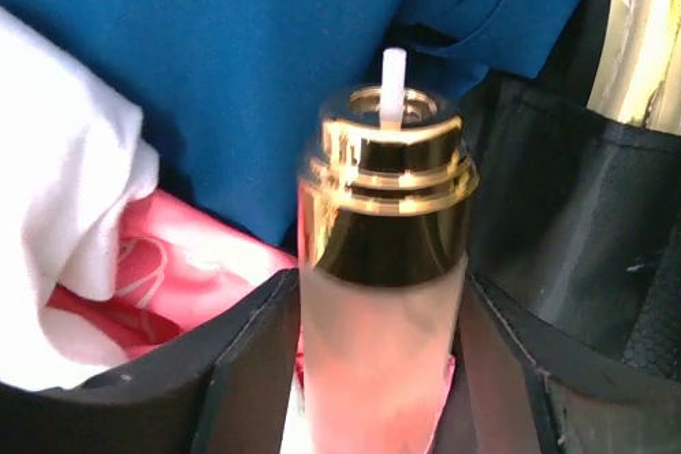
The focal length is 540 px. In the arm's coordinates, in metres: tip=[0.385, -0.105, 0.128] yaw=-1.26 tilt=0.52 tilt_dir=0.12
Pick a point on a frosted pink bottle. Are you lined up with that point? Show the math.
Frosted pink bottle: pixel (378, 306)
Going straight down, the gripper lands at: (378, 281)
Error right in the image ≈ -0.003 m
Error up in the image ≈ 0.007 m (measured parallel to the ground, though from here the point appears below the landing spot)
Image right, in the arm's axes = (cos(yaw), sin(yaw)) = (cos(-1.26), sin(-1.26)) = (0.306, -0.952)
Image up, in the arm's axes = (-sin(yaw), cos(yaw)) = (0.952, 0.306)
Move = error right × image right + error up × image up = -0.003 × (0.306, -0.952) + 0.007 × (0.952, 0.306) = (0.006, 0.005) m
Goal = tip + move = (0.385, -0.105) + (0.006, 0.005) = (0.391, -0.100) m
Distance to move = √(0.006² + 0.005²) = 0.008 m
Lined up (within 0.02 m)? 0.008 < 0.02, so yes
